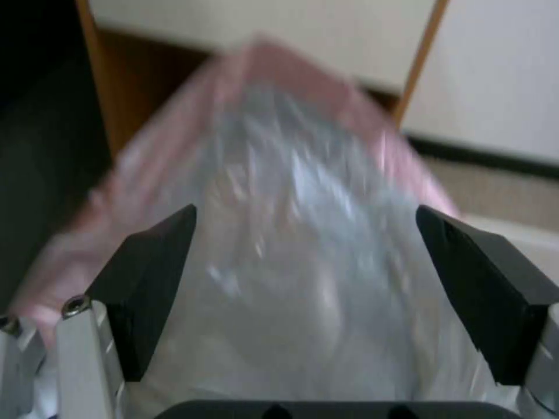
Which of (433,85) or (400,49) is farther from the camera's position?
(433,85)

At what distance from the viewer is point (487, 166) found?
2.689 feet

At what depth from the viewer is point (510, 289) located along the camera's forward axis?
3.04 inches

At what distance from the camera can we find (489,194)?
0.770 m

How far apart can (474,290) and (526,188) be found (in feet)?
3.170

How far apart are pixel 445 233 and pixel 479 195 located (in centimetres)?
80.7

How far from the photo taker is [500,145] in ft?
2.579

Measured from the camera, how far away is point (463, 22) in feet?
2.025

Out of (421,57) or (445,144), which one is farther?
(445,144)

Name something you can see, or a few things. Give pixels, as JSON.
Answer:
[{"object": "bag", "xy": [303, 175]}]

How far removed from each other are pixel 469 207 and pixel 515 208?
0.490 feet

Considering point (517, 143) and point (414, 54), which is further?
point (517, 143)

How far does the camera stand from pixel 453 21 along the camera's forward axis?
24.24 inches

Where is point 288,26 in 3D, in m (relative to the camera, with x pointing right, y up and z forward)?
(0.009, 0.148, 0.309)

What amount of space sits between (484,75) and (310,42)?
0.592 meters

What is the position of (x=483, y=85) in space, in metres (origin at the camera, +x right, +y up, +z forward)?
(0.496, 0.227, 0.694)

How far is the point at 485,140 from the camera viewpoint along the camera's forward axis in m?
0.779

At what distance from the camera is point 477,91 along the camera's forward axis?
0.702m
